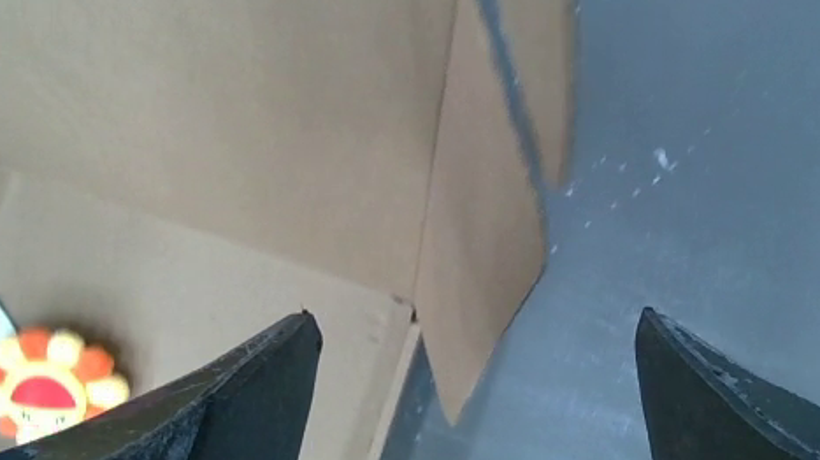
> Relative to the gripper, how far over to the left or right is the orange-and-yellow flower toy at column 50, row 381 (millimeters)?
About 208 millimeters left.
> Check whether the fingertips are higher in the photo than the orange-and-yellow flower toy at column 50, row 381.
Yes.
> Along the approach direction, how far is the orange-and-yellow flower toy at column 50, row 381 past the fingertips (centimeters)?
Approximately 7.5 centimeters.
